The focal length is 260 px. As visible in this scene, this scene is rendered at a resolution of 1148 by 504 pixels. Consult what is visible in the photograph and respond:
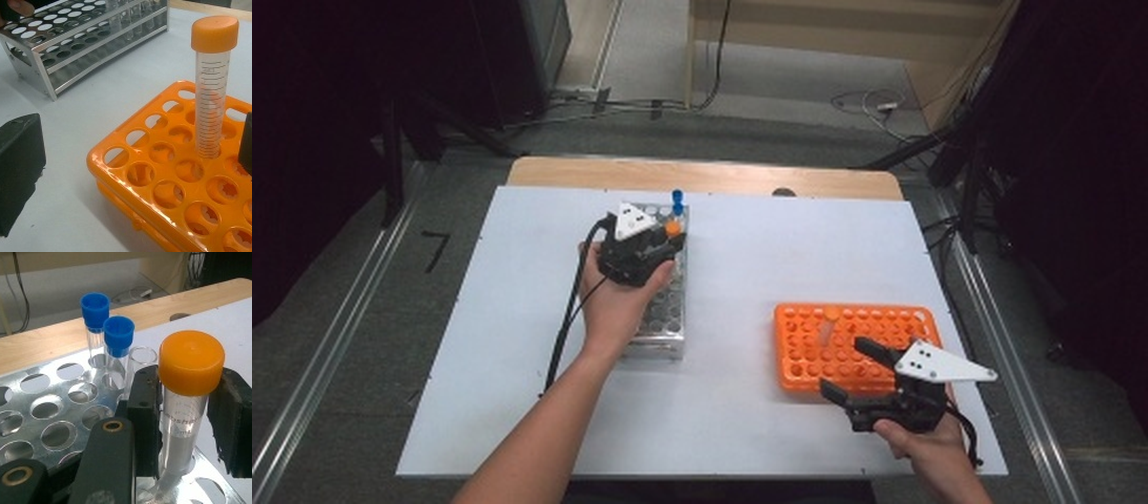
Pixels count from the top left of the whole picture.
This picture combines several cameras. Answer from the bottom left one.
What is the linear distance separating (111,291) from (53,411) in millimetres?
1954

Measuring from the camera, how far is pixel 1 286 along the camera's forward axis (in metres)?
1.501

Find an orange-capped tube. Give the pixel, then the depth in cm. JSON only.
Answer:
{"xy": [190, 378], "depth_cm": 8.2}

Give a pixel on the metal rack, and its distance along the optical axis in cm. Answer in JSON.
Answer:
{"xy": [27, 418], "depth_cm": 15.3}

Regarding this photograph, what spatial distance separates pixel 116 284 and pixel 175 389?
2135mm

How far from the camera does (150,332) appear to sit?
352 millimetres

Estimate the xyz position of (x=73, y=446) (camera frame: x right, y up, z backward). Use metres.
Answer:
(-0.028, -0.036, -0.139)

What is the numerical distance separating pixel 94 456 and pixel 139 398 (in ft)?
0.089

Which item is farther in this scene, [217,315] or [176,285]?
[176,285]

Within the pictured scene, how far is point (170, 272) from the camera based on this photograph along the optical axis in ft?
5.990

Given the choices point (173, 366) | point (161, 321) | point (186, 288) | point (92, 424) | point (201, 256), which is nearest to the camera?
point (173, 366)

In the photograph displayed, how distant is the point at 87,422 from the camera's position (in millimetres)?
150

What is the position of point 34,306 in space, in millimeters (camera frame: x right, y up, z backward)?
(-603, 478, -1798)

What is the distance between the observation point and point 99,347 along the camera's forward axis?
0.175 metres

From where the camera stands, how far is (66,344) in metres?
0.362

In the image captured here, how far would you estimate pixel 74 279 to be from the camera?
212.6cm

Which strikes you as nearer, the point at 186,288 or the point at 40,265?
the point at 40,265

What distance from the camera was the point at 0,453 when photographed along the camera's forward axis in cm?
13.8

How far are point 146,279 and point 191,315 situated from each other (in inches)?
74.80
